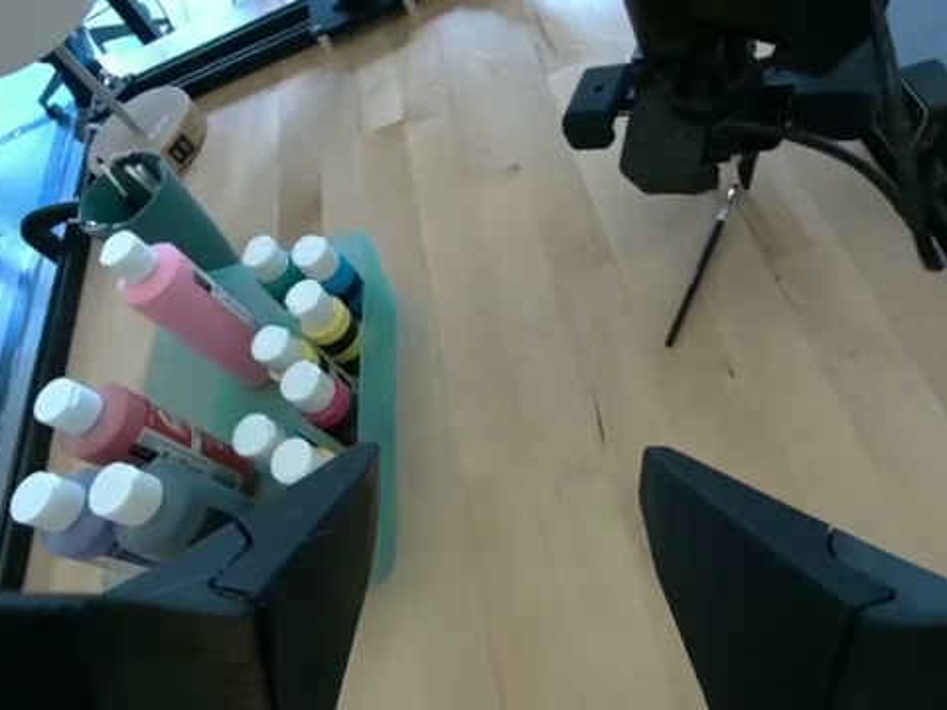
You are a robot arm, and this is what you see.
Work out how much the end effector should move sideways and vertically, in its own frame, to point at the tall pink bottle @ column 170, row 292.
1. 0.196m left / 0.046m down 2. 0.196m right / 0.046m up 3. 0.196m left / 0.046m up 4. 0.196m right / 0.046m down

1.

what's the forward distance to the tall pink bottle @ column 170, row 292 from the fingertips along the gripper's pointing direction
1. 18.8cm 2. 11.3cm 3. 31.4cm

3.

